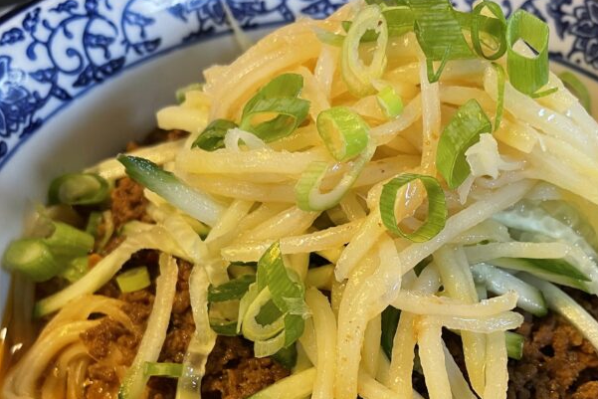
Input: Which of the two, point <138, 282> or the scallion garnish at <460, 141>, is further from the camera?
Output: point <138, 282>
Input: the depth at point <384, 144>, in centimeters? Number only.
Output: 21.9
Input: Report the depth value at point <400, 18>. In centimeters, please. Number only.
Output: 22.7
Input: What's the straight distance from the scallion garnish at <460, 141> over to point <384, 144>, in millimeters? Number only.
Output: 18
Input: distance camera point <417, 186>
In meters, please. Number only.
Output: 0.212
